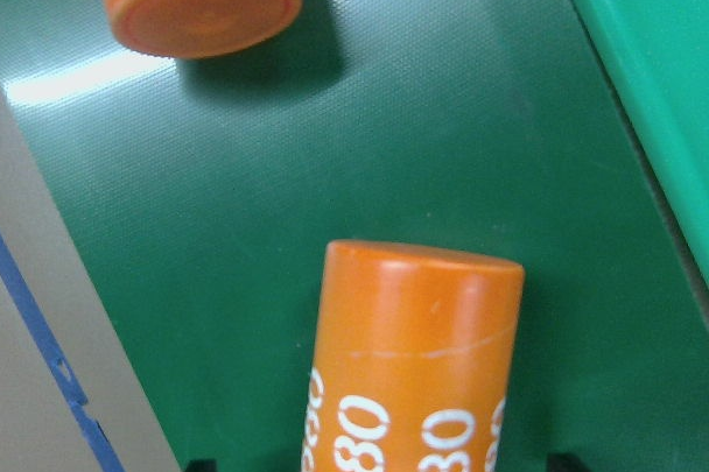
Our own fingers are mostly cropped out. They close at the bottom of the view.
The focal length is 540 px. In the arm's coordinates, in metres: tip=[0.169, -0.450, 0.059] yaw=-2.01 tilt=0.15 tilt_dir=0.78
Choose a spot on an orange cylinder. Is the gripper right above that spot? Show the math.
Orange cylinder: at (418, 321)
Where the gripper would land: (378, 469)
Gap right in the picture ~ 0.013 m
Gap up in the picture ~ 0.050 m
Picture right, in the arm's axes = (cos(yaw), sin(yaw)) = (cos(-2.01), sin(-2.01)) = (-0.425, -0.905)
Picture up, in the arm's axes = (-sin(yaw), cos(yaw)) = (0.905, -0.425)
Move = gap right * picture right + gap up * picture up = 0.013 * (-0.425, -0.905) + 0.050 * (0.905, -0.425) = (0.040, -0.033) m
Goal = tip + move = (0.169, -0.450) + (0.040, -0.033) = (0.209, -0.483) m
Distance to move = sqrt(0.040**2 + (-0.033)**2) = 0.052 m
Lined up (within 0.02 m)? 0.052 >= 0.02, so no
